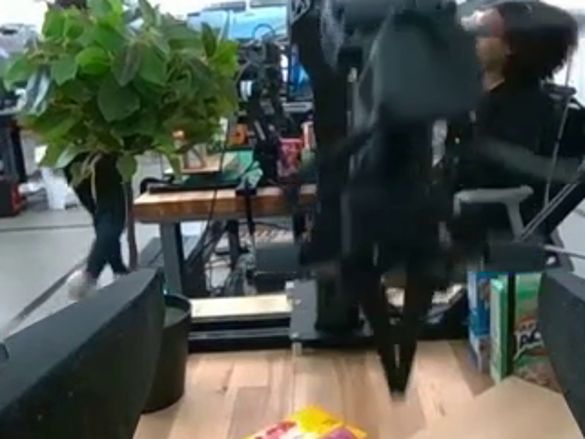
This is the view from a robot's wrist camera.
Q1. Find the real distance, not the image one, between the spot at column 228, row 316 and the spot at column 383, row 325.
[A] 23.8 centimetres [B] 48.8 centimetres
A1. [B]

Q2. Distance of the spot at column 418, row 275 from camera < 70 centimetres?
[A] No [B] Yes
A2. [B]

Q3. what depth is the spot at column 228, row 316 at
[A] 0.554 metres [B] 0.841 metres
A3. [B]

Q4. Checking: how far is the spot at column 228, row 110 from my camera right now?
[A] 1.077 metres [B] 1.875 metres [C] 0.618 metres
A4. [C]

